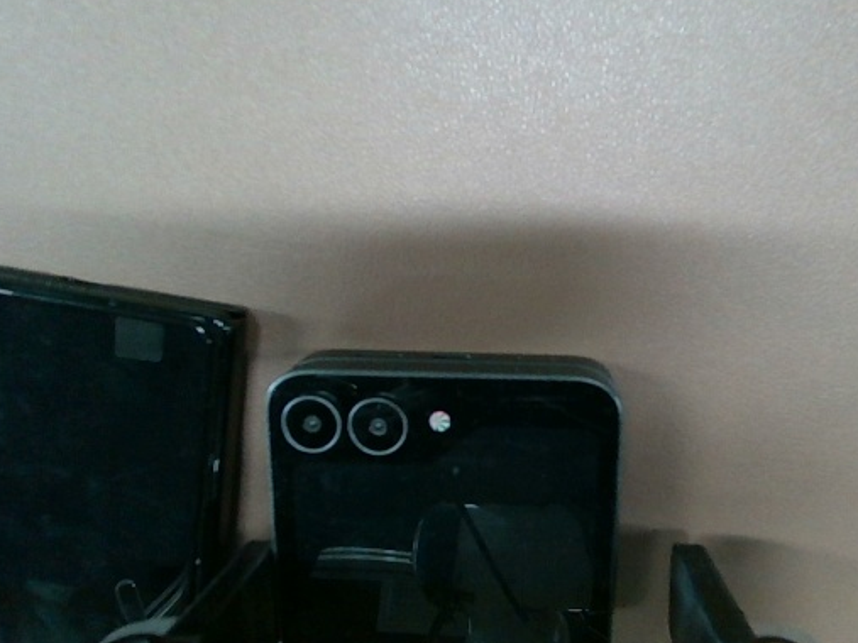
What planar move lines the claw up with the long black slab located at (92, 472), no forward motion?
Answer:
8.0 cm to the left, 3.0 cm up
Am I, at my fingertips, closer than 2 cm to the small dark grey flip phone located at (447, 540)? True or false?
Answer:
false
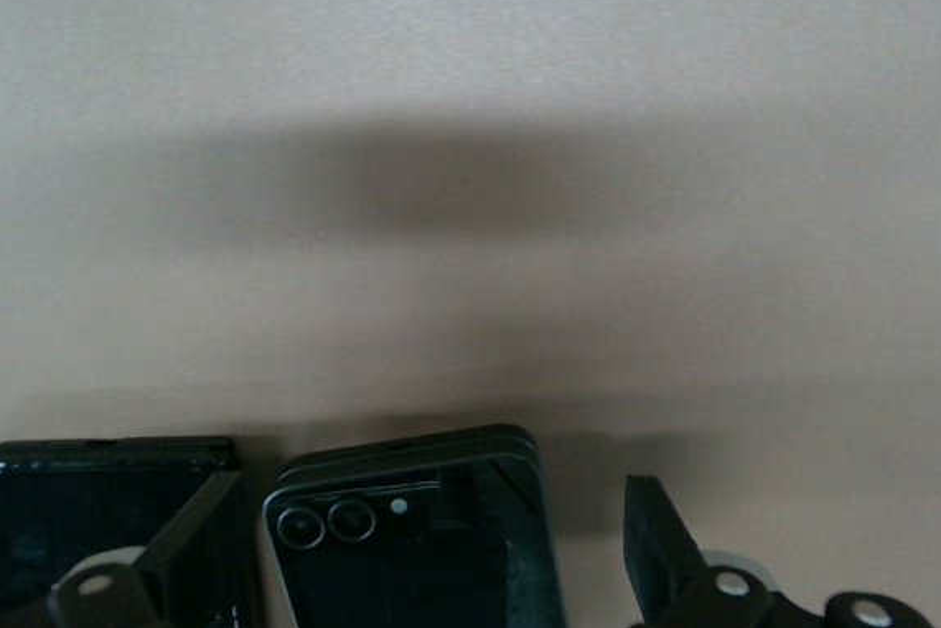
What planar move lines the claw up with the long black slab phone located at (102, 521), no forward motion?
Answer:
8.9 cm to the left, 1.0 cm down
